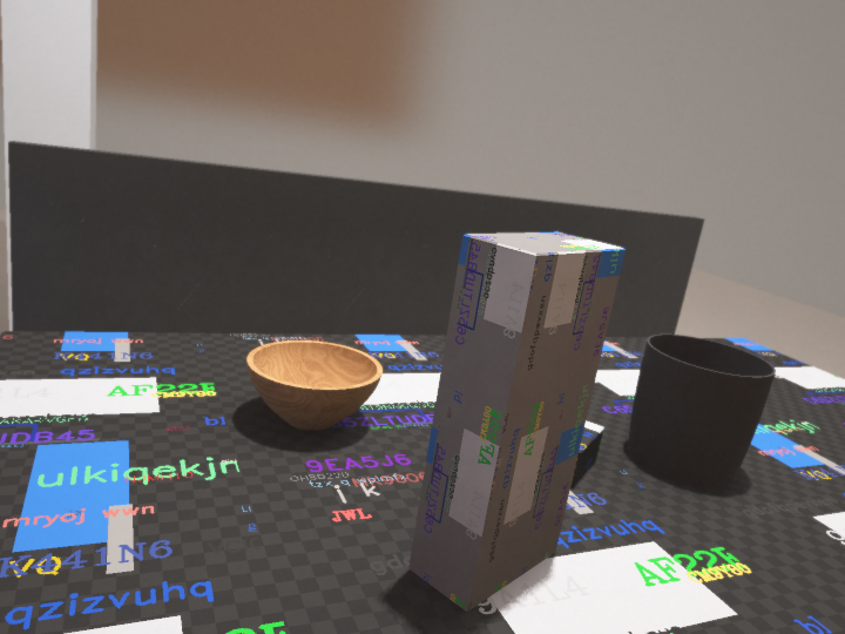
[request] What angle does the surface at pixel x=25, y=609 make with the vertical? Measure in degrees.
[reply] 90
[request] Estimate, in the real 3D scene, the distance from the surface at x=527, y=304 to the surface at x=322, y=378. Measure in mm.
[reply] 277
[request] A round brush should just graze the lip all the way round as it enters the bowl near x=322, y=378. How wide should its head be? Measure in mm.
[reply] 89
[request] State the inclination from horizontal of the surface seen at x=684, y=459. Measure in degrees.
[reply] 84
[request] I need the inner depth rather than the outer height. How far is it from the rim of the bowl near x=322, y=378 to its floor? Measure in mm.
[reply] 41
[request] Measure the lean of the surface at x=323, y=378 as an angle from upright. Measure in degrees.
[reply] 37
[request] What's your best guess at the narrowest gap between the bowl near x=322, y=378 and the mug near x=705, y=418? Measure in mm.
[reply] 194
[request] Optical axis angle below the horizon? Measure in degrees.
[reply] 16
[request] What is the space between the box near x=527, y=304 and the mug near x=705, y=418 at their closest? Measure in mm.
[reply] 146
